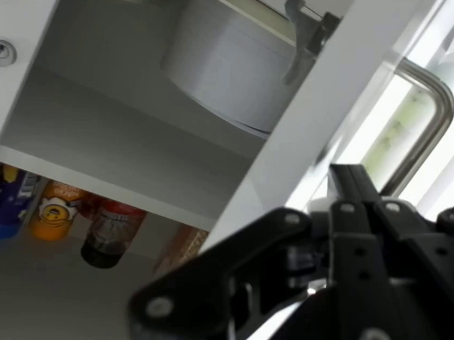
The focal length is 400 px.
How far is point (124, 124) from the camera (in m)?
0.581
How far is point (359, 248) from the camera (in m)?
0.098
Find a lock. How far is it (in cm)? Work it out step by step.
Pixel: (0, 50)
Endpoints: (0, 39), (0, 66)
Size in the image = 66 − 39 = 27 px
Physical size ≈ 2.2 cm
Distance = focal length × physical size / size in the image = 400 × 2.2 / 27 = 32.6 cm
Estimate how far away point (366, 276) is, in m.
0.088
